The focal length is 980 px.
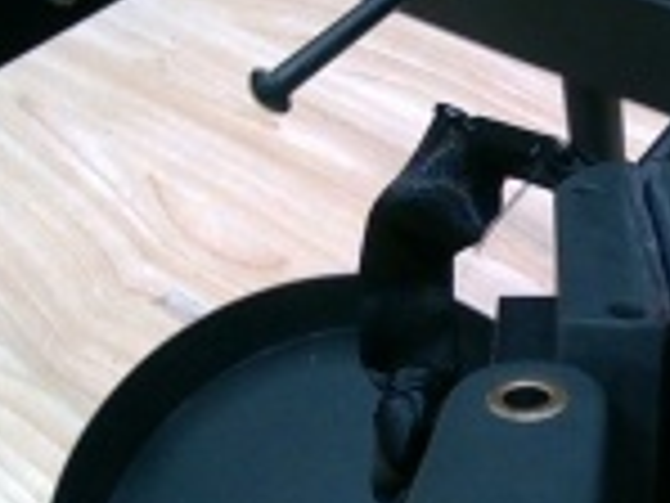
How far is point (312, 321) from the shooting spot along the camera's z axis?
374 millimetres

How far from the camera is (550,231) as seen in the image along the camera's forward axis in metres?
0.39

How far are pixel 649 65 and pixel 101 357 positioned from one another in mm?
289

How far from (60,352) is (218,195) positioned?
0.09 metres

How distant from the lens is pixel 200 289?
41.4cm

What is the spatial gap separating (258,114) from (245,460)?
19.8 cm

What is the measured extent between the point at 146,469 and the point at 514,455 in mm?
305

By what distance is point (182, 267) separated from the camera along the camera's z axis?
1.400 ft

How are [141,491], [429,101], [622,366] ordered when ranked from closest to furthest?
[622,366], [141,491], [429,101]

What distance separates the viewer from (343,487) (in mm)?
330

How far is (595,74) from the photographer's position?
0.17m

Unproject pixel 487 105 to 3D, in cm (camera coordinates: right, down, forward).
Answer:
(7.2, -6.9, 45.3)

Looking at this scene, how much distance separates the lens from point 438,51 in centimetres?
49.3

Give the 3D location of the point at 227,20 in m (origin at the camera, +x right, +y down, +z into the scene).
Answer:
(-0.056, -0.128, 0.559)

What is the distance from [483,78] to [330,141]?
0.261 ft

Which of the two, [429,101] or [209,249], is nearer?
[209,249]

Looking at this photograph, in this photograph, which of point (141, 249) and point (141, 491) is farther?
point (141, 249)

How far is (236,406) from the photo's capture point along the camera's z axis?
0.36 meters

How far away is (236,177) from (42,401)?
127 mm

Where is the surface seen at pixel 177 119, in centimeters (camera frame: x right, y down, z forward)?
(-7.3, -6.5, 50.2)

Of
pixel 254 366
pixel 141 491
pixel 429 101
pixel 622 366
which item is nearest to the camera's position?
pixel 622 366

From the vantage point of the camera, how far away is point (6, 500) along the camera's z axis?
366 mm
